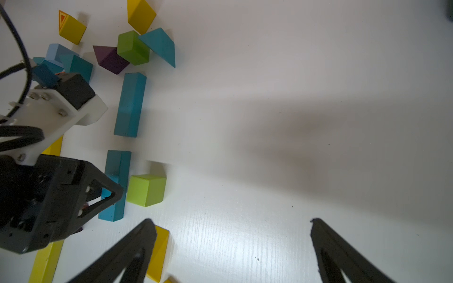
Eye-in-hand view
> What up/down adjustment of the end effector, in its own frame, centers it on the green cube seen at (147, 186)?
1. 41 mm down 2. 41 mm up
1. 41 mm down
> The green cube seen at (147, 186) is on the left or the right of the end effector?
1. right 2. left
2. left
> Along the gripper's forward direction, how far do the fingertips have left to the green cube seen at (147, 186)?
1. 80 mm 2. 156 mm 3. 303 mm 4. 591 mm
1. 80 mm
